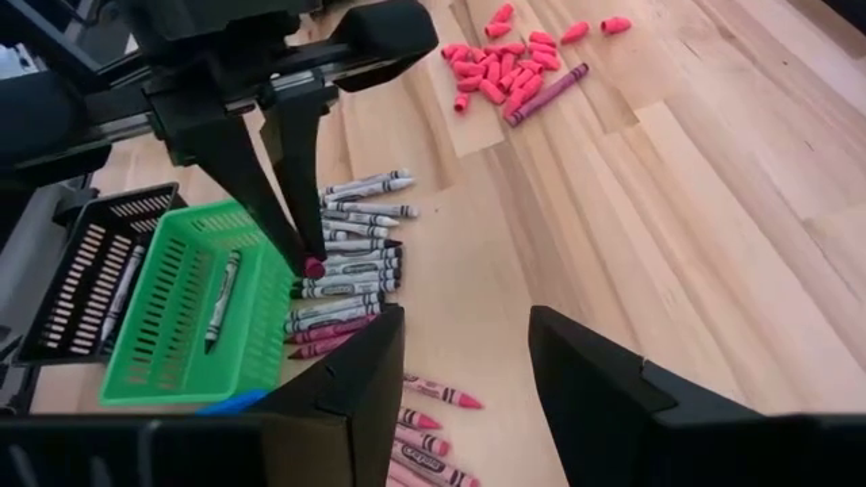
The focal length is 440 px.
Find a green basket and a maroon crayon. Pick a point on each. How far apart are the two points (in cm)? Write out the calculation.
Green basket: at (164, 372), depth ≈ 33.5 cm
Maroon crayon: at (551, 92), depth ≈ 36.0 cm
Difference in the image plane ≈ 37.6 cm
Depth difference = 36.0 − 33.5 = 2.5 cm
Straight-line distance = √(difference in the image plane² + depth difference²) = √(37.6² + 2.5²) = 37.7 cm
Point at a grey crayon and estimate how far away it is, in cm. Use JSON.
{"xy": [371, 298], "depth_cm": 32.2}
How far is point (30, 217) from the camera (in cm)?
49.2
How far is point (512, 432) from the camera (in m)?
0.257
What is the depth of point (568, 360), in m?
0.084
